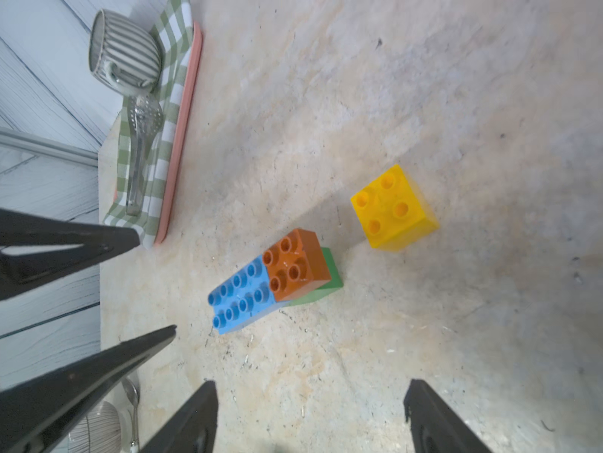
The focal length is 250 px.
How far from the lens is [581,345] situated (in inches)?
4.12

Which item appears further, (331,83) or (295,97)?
(295,97)

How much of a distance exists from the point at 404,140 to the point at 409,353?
12.9 centimetres

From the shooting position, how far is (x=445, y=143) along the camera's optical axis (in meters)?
0.15

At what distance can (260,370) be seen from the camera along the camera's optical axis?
23.3cm

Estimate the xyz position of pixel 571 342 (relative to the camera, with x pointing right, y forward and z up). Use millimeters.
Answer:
(125, 107, -50)

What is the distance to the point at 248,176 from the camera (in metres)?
0.27

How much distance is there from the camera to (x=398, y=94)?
17.6 centimetres

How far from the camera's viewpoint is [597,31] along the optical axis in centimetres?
11.5

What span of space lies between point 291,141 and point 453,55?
13.4 centimetres

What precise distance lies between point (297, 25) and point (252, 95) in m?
0.08

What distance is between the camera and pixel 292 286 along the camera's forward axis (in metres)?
0.14

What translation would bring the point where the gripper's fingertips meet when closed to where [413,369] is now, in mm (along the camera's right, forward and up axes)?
(64, 57, -26)

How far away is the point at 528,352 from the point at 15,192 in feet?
3.05

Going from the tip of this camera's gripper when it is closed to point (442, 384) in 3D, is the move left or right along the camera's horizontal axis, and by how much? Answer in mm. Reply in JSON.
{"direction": "right", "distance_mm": 76}

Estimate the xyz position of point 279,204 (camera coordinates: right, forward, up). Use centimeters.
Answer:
(-2.0, 24.1, 1.9)

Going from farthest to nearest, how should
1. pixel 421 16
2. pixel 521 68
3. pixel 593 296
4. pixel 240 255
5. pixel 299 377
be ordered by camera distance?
pixel 240 255
pixel 299 377
pixel 421 16
pixel 521 68
pixel 593 296

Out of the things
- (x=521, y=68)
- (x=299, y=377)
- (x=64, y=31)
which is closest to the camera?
(x=521, y=68)

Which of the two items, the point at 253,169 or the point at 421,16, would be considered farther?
the point at 253,169

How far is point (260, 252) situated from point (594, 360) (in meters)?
0.23

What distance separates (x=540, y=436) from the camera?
0.358ft

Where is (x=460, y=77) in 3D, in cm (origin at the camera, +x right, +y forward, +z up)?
(9.6, 15.1, 8.3)

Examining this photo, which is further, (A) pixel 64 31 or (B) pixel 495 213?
(A) pixel 64 31

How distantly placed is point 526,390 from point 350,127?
18.4 centimetres

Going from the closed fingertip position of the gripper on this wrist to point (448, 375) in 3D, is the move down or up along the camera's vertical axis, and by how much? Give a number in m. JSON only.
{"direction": "down", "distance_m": 0.024}

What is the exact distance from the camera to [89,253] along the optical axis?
13.2cm

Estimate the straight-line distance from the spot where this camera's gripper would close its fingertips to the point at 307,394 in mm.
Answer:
126
